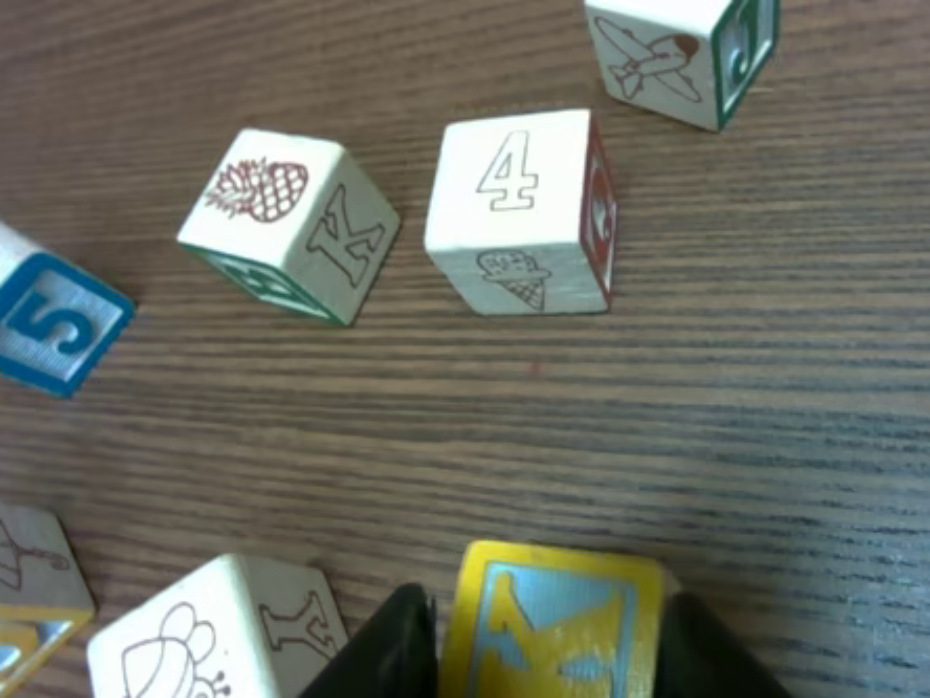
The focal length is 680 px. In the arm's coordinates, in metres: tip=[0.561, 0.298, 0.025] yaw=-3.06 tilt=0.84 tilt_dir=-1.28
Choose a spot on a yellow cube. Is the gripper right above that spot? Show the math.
Yellow cube: pixel (545, 690)
Where the gripper would land: (564, 623)
Error right in the picture ≈ -0.003 m
Error up in the picture ≈ -0.008 m
Picture right, in the arm's axes = (cos(yaw), sin(yaw)) = (cos(-3.06), sin(-3.06)) = (-0.997, -0.082)
Picture up, in the arm's axes = (-sin(yaw), cos(yaw)) = (0.082, -0.997)
Move = error right × picture right + error up × picture up = -0.003 × (-0.997, -0.082) + (-0.008) × (0.082, -0.997) = (0.002, 0.008) m
New position = tip + move = (0.561, 0.298) + (0.002, 0.008) = (0.563, 0.306) m
Distance to move = √(0.002² + 0.008²) = 0.008 m
Lined up (within 0.02 m)? 0.008 < 0.02, so yes
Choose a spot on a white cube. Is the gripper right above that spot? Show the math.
White cube: pixel (294, 221)
Where the gripper would land: (564, 623)
Error right in the picture ≈ -0.058 m
Error up in the picture ≈ 0.078 m
Picture right, in the arm's axes = (cos(yaw), sin(yaw)) = (cos(-3.06), sin(-3.06)) = (-0.997, -0.082)
Picture up, in the arm's axes = (-sin(yaw), cos(yaw)) = (0.082, -0.997)
Move = error right × picture right + error up × picture up = -0.058 × (-0.997, -0.082) + 0.078 × (0.082, -0.997) = (0.064, -0.073) m
New position = tip + move = (0.561, 0.298) + (0.064, -0.073) = (0.625, 0.225) m
Distance to move = √(0.064² + (-0.073)²) = 0.097 m
Lined up (within 0.02 m)? 0.097 ≥ 0.02, so no
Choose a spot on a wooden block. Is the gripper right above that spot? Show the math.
Wooden block: pixel (522, 216)
Where the gripper would land: (564, 623)
Error right in the picture ≈ -0.008 m
Error up in the picture ≈ 0.070 m
Picture right, in the arm's axes = (cos(yaw), sin(yaw)) = (cos(-3.06), sin(-3.06)) = (-0.997, -0.082)
Picture up, in the arm's axes = (-sin(yaw), cos(yaw)) = (0.082, -0.997)
Move = error right × picture right + error up × picture up = -0.008 × (-0.997, -0.082) + 0.070 × (0.082, -0.997) = (0.014, -0.069) m
New position = tip + move = (0.561, 0.298) + (0.014, -0.069) = (0.575, 0.229) m
Distance to move = √(0.014² + (-0.069)²) = 0.070 m
Lined up (within 0.02 m)? 0.070 ≥ 0.02, so no
